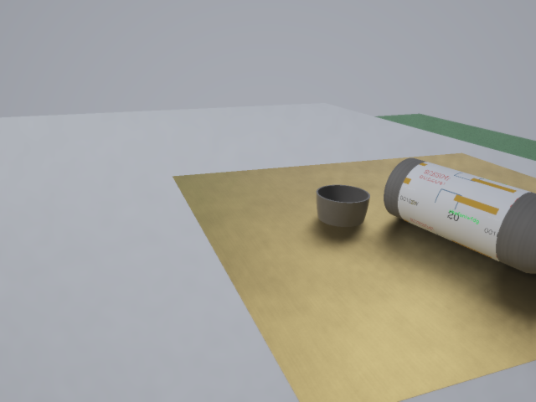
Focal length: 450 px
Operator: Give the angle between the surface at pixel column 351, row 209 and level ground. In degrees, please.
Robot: 85
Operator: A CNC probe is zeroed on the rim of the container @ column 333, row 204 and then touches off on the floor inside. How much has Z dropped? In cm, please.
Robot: 2
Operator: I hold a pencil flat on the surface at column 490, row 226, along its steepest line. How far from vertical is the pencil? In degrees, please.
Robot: 10
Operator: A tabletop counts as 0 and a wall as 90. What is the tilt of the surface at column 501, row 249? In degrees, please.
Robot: 71
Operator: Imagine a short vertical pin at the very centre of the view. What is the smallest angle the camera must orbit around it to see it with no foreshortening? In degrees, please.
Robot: 21
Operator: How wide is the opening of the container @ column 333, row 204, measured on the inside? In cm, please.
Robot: 4
